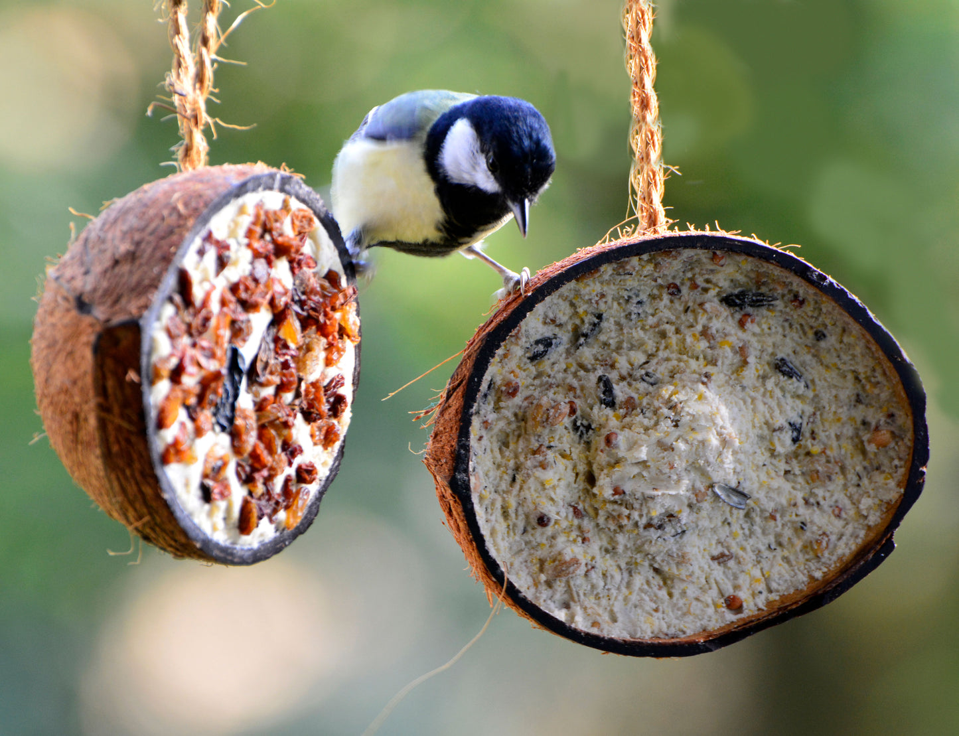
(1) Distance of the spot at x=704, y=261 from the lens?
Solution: 231 millimeters.
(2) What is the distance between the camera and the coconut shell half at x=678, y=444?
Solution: 225 millimeters.
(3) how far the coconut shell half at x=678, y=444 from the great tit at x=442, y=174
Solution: 84 millimeters.
